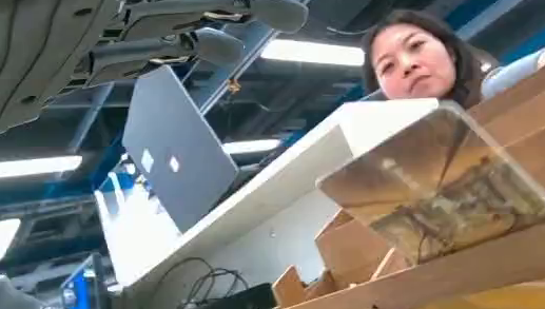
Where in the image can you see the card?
(436,196)

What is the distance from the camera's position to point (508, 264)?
12.8 cm

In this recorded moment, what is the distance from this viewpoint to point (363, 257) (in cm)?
27.7

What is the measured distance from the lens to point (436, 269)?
0.484 feet

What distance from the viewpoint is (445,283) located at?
146 mm
